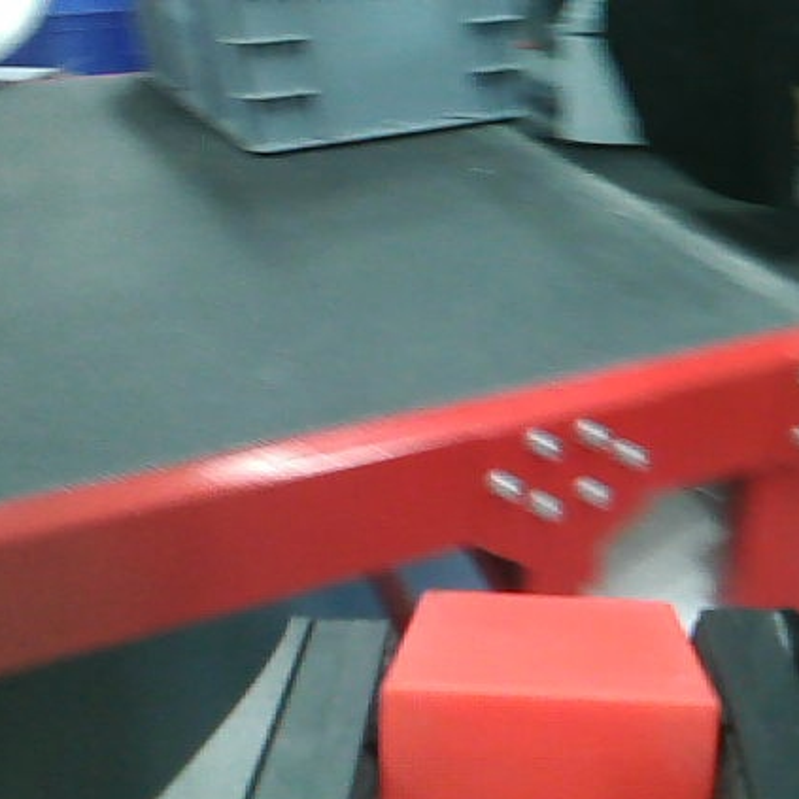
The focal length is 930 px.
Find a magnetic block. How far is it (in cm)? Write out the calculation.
Position in the image: (548, 756)
Edges: (380, 749), (716, 749)
Apparent span = 716 - 380 = 336 px
True span: about 3.3 cm
Depth = focal length * true span / apparent span = 930 * 3.3 / 336 = 9.1 cm
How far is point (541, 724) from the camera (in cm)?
9.0
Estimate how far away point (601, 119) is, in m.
1.022
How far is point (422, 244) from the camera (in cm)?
97.0
